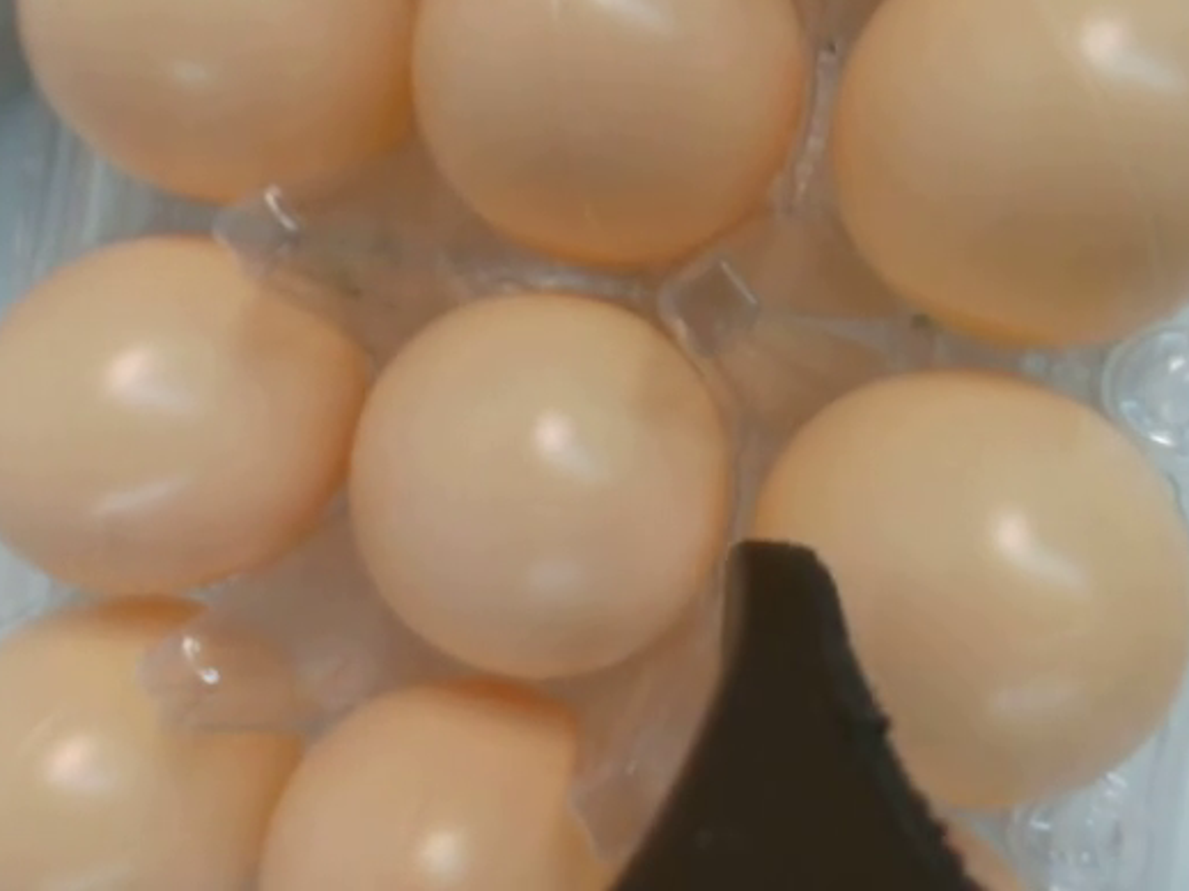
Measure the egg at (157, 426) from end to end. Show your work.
Real span ≈ 4.4 cm
Endpoints: (5, 319), (308, 532)
Apparent span = √((308 - 5)² + (532 - 319)²) = 370 px
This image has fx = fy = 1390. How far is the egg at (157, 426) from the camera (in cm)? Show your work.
Distance = focal length × real span / apparent span = 1390 × 4.4 / 370 = 16.5 cm
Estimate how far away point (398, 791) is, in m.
0.15
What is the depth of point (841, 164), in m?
0.15
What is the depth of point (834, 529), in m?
0.14
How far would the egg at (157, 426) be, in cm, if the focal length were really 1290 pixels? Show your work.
Distance = focal length × real span / apparent span = 1290 × 4.4 / 370 = 15.3 cm
